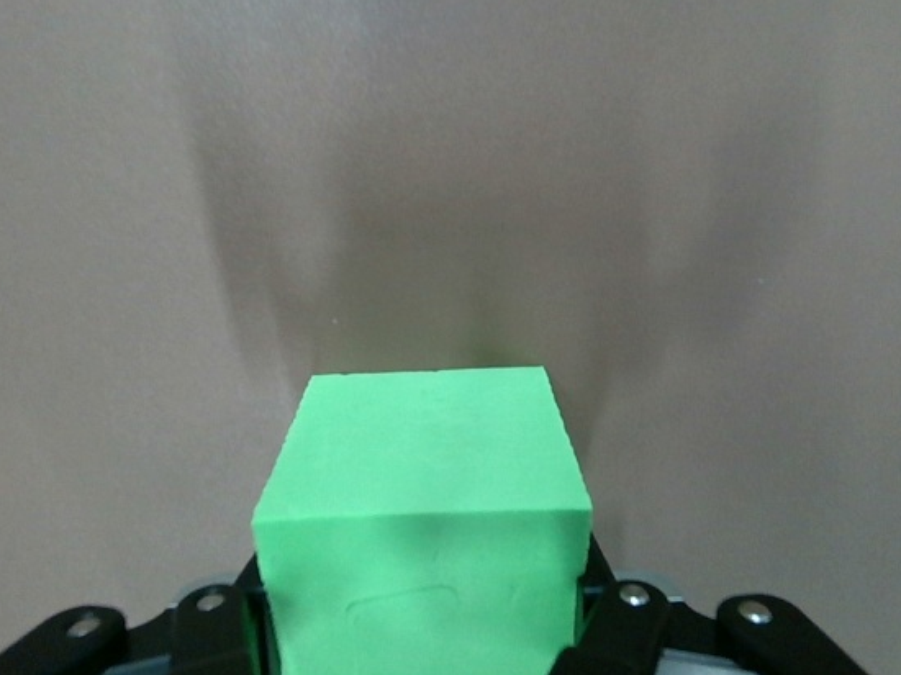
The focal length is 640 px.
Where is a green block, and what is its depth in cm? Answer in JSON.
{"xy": [423, 518], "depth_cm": 10.6}
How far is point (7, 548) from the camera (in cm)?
17.6
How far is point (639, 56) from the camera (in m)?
0.144
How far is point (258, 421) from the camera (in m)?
0.169
